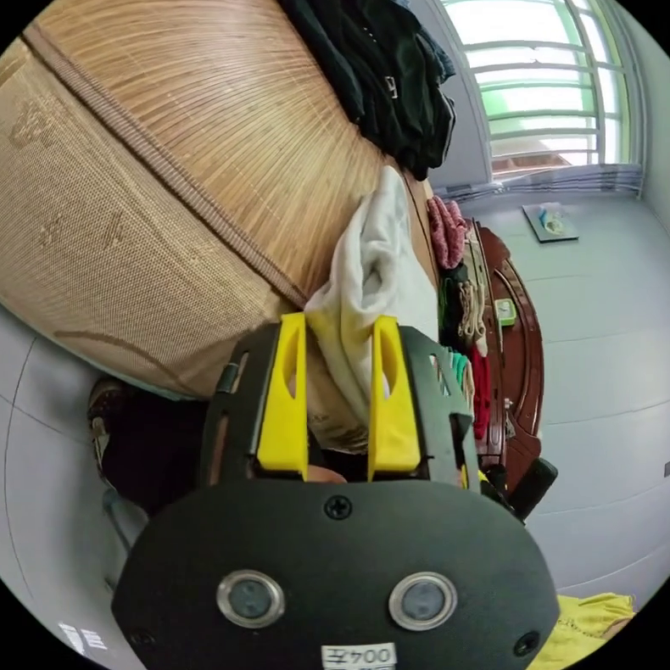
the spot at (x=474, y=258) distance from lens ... 2.1 m.
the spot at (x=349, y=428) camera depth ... 0.4 m.
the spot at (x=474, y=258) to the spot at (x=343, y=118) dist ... 2.3 m.
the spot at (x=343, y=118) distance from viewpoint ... 0.4 m.
